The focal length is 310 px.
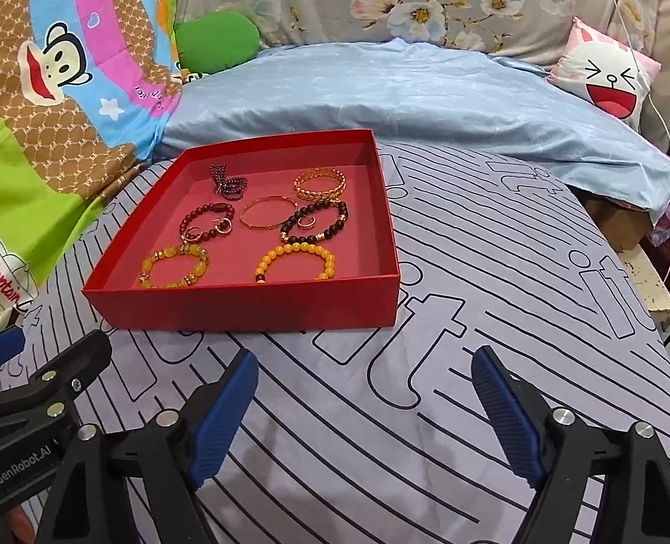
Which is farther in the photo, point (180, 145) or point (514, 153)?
point (180, 145)

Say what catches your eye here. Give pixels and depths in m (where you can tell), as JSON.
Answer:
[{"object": "yellow-gold beaded bracelet", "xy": [175, 266]}, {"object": "gold woven cuff", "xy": [321, 184], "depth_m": 0.347}, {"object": "orange beaded bracelet", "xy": [295, 261]}, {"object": "shallow red box", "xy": [241, 305], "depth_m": 0.190}, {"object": "thin gold bangle", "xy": [267, 214]}]

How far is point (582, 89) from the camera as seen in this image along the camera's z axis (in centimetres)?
67.0

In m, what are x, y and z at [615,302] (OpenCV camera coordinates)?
(0.244, 0.028, 0.194)

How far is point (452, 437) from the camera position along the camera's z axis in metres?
0.15

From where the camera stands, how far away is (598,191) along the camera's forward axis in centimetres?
41.6

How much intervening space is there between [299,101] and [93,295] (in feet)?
1.48

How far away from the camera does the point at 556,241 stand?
0.836 ft

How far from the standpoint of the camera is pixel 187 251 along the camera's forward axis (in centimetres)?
27.8

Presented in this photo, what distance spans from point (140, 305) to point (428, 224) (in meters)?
0.25

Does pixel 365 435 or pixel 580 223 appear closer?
pixel 365 435

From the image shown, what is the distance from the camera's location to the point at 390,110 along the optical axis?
45.9cm

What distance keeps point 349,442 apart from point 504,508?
99mm

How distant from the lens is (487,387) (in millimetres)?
89

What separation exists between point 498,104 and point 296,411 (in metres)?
0.62

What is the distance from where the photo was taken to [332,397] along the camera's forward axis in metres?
0.18

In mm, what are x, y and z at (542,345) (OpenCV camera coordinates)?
(145, 52, 183)

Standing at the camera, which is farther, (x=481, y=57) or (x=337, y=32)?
(x=337, y=32)
